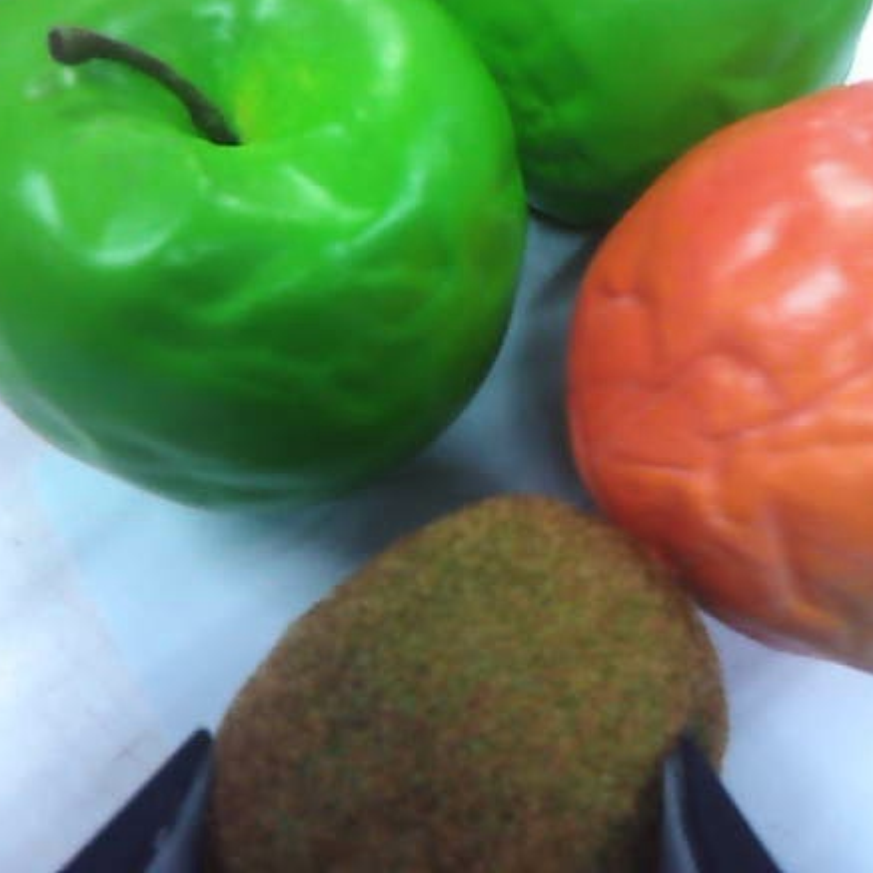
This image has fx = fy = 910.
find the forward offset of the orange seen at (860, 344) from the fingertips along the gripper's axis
2.1 centimetres
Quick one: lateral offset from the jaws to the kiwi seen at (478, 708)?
right 0.4 centimetres
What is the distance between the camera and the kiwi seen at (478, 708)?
9.1 centimetres
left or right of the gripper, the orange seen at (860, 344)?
right
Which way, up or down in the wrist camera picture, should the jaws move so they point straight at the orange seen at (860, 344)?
up
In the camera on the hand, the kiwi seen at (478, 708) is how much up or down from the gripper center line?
up 0.7 centimetres
